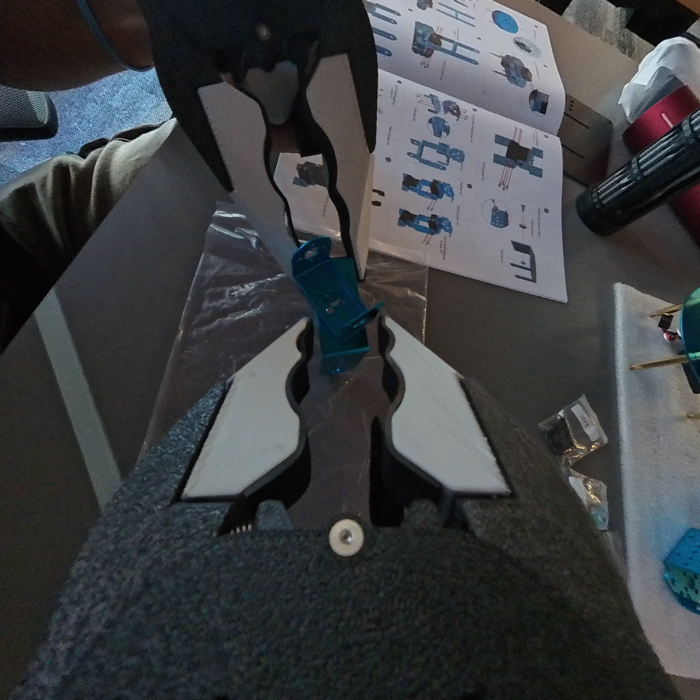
- What's the depth of the open instruction booklet at [473, 159] in this frame?
- 299 millimeters.
- Depth to the surface at [16, 422], please.
- 164 millimeters.
- The surface at [40, 266] — depth?
- 303 millimeters.
- Estimate the extra distance from the camera to the surface at [132, 124] compared with the surface at [605, 330].
- 727 millimeters.
- From this vantage point, how far off is the surface at [150, 302]?
- 197 millimeters.
